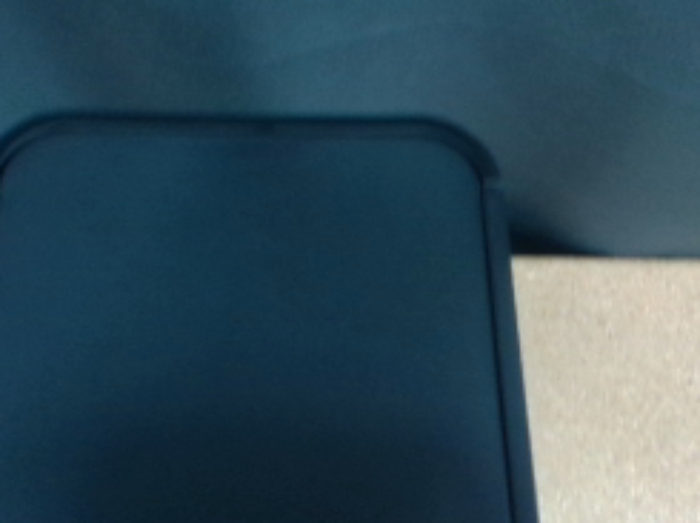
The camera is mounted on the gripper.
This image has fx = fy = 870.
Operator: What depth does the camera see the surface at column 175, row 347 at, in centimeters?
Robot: Looks like 18.6 centimeters.
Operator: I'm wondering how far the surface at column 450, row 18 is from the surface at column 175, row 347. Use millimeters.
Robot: About 208 millimeters apart.
